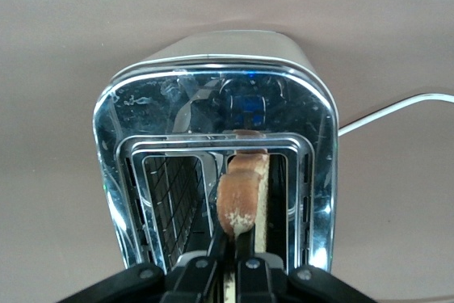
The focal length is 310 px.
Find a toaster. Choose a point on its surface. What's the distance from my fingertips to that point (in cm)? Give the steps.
Where the fingertips would meet: pixel (236, 240), depth ≈ 16.4 cm
Toaster: pixel (175, 115), depth ≈ 17.8 cm
Ahead = object depth - fingertip depth = 17.8 - 16.4 = 1.4 cm
Right of the fingertips ≈ -3.6 cm
Down from the fingertips ≈ -6.6 cm
Straight-line distance = sqrt(ahead^2 + right^2 + down^2) = sqrt(1.4^2 + (-3.6)^2 + (-6.6)^2) = 7.6 cm
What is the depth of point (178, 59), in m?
0.175
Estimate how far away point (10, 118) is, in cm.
38.0
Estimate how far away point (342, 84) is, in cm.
35.4
